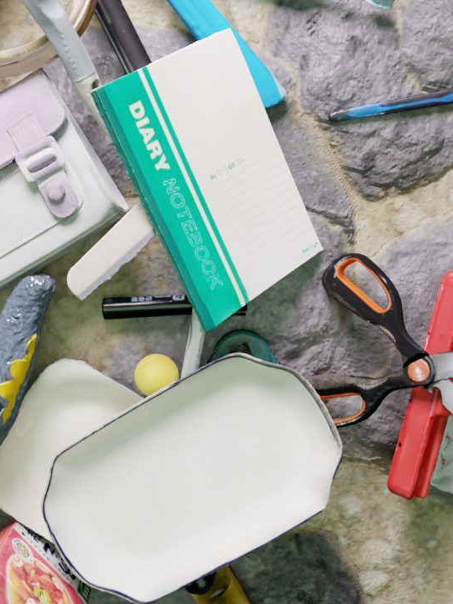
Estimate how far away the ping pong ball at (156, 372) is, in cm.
69.8
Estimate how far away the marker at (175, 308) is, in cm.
70.0
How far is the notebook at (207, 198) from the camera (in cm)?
63.2
